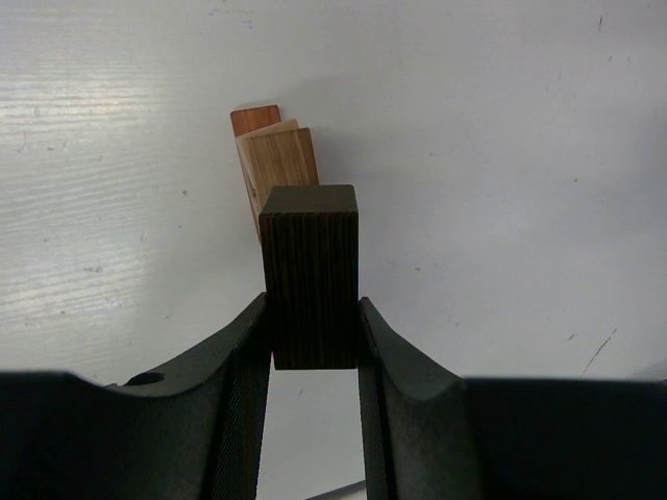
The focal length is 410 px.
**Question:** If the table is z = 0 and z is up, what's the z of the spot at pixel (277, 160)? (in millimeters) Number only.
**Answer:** 89

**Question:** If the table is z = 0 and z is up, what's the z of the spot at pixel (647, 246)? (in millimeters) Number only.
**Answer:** 0

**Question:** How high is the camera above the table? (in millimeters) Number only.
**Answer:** 283

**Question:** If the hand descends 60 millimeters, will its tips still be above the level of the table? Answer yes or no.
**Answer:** Yes.

